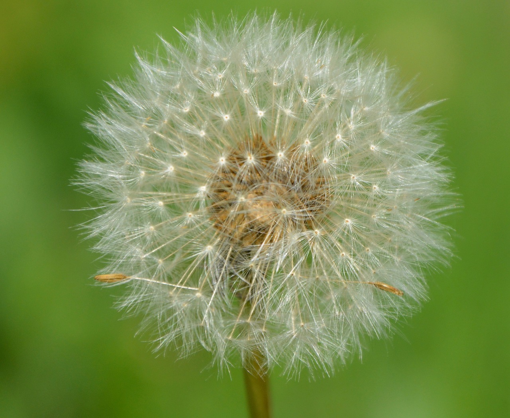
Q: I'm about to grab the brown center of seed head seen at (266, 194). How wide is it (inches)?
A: 0.5 inches
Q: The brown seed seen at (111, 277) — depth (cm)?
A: 7.9 centimeters
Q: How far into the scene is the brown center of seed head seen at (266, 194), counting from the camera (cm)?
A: 7.6 centimeters
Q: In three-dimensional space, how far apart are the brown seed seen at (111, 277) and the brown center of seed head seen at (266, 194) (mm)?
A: 21 millimeters
